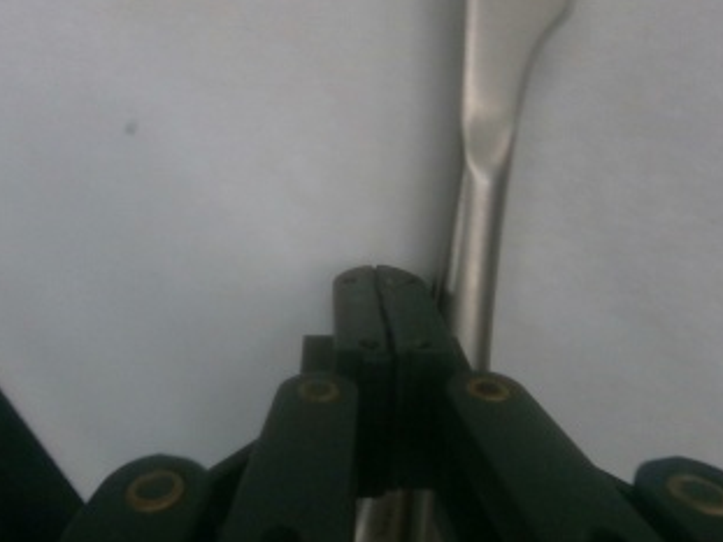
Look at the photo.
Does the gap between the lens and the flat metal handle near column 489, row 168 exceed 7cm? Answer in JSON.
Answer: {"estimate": true}
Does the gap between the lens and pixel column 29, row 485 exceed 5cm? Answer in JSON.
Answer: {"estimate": true}
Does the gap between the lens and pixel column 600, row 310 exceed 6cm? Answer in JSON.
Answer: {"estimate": true}
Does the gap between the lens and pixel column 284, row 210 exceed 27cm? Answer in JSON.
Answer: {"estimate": false}
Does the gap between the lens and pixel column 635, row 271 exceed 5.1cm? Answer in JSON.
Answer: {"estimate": true}
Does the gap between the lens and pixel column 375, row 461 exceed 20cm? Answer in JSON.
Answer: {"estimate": false}
